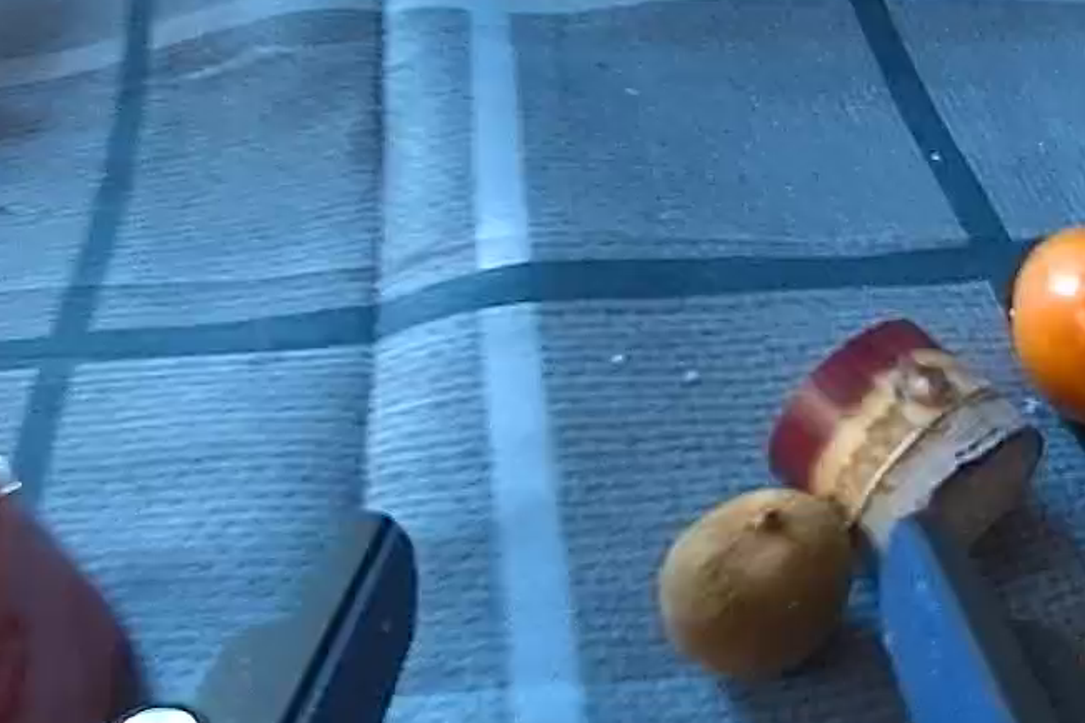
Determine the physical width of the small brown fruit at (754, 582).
2.7 centimetres wide.
